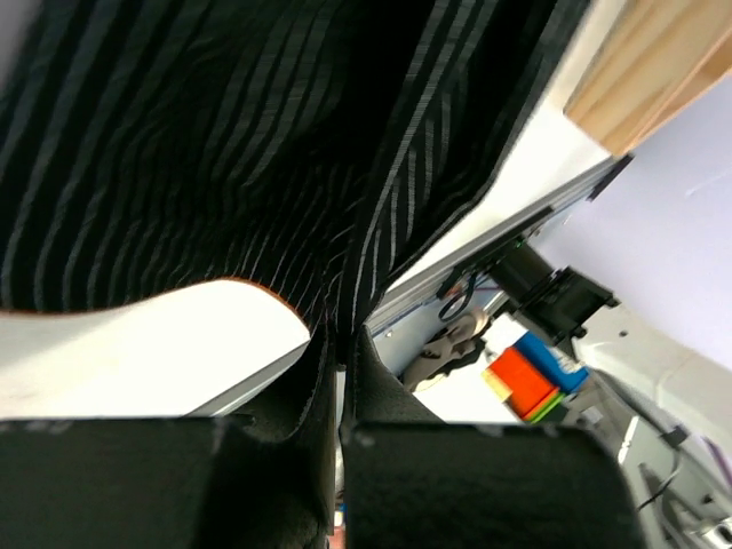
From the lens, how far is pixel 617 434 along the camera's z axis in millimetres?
904

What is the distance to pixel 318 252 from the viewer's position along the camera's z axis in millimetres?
158

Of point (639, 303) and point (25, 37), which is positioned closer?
point (25, 37)

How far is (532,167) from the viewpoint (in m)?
0.367

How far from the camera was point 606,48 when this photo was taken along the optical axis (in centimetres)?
25.7

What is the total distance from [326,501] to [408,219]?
3.26 inches

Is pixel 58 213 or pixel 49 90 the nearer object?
pixel 49 90

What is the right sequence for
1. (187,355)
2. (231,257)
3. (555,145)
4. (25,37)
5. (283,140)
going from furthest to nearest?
(555,145)
(187,355)
(231,257)
(283,140)
(25,37)

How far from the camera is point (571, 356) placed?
0.486m

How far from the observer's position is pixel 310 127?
0.437 ft

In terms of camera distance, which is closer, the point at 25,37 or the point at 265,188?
the point at 25,37

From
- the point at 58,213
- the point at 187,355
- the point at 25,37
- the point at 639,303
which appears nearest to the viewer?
the point at 25,37

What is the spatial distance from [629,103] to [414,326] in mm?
375

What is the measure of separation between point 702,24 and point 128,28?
0.258 meters

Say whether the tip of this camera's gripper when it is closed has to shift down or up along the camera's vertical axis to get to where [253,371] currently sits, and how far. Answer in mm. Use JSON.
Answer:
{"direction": "down", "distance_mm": 42}

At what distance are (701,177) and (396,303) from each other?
0.530 metres

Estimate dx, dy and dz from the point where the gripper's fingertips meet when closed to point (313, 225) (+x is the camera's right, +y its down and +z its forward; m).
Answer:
(-0.012, -0.036, 0.005)

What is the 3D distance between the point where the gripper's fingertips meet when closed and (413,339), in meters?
0.529

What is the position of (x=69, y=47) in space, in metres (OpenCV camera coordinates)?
(-0.052, -0.041, 0.078)

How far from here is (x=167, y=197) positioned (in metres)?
0.124

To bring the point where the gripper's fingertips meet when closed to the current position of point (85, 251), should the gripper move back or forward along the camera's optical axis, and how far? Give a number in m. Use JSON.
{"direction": "back", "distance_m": 0.033}

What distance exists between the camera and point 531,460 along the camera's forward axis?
0.102 feet

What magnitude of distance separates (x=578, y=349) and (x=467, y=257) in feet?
0.483

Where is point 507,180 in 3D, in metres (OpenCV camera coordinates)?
(0.110, -0.076, 0.343)

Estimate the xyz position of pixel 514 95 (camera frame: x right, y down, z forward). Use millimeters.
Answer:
(41, -50, 121)

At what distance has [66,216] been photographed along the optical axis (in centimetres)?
10.5

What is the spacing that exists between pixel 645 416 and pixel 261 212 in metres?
0.920
